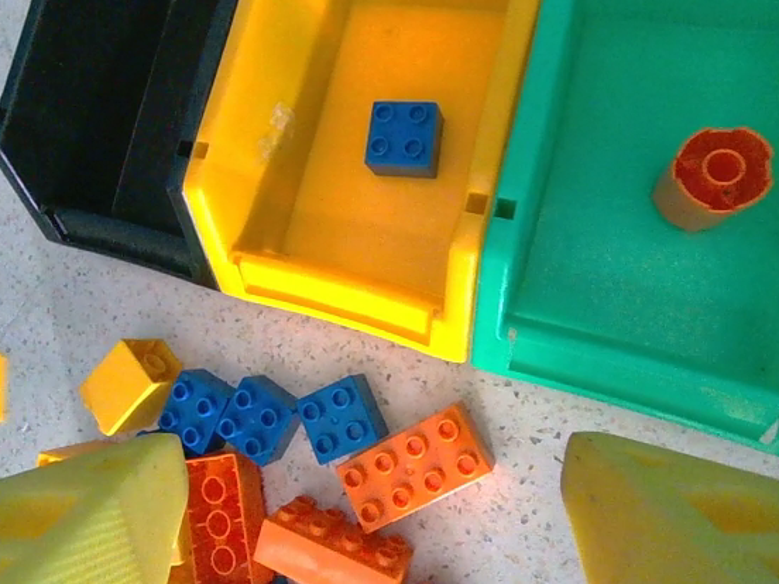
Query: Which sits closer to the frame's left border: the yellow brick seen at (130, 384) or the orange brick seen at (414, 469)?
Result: the yellow brick
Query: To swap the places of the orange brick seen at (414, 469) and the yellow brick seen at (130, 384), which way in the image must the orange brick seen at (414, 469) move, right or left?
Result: left
